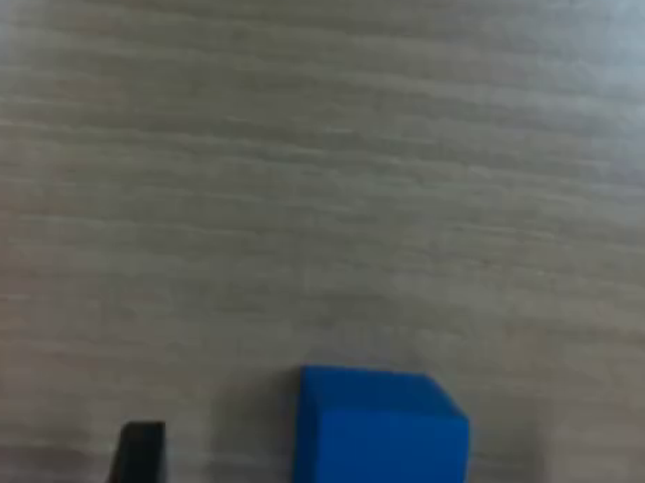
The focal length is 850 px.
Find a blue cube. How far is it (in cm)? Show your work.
Location: (370, 426)
Opposite edges: (297, 424), (469, 424)
Span in the image = 469 - 297 = 172 px
Physical span ≈ 3.2 cm
Distance = focal length * physical span / span in the image = 850 * 3.2 / 172 = 15.8 cm
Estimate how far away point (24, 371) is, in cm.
16.9
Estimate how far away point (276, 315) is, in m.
0.170
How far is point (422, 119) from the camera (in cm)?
17.0
